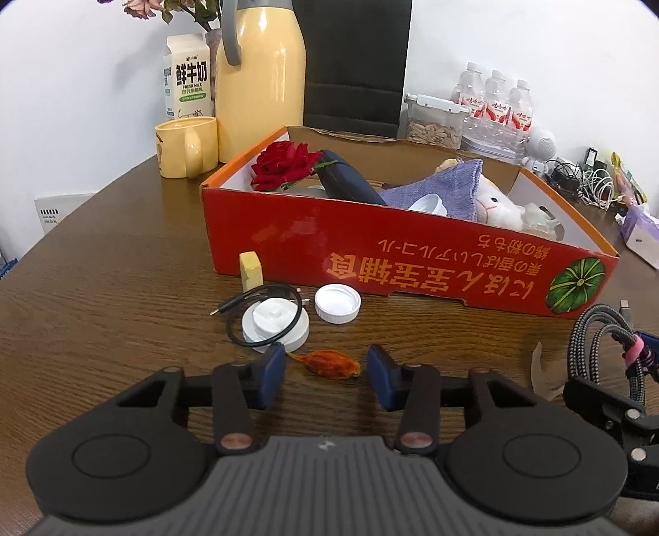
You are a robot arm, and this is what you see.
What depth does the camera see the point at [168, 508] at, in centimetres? 3.6cm.
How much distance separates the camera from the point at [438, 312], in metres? 0.210m.
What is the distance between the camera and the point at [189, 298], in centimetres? 20.4cm.
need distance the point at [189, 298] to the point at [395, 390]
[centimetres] 16.4cm.
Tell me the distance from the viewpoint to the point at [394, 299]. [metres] 0.217m.
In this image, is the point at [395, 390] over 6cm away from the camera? Yes.
